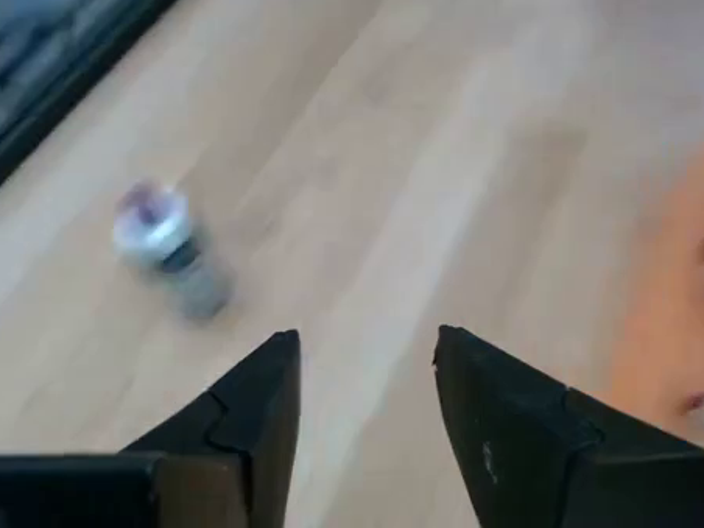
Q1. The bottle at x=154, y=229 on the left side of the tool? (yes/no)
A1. Yes

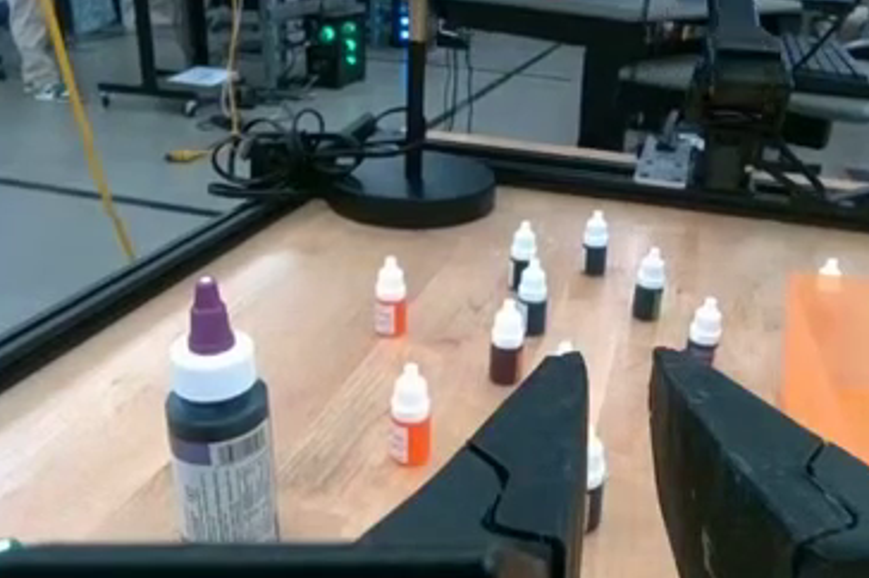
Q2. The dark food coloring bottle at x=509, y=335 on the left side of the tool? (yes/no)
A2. Yes

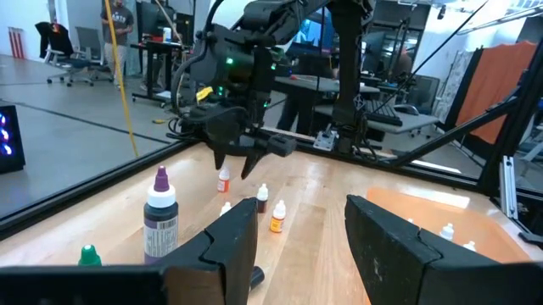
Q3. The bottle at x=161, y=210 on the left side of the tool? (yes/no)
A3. Yes

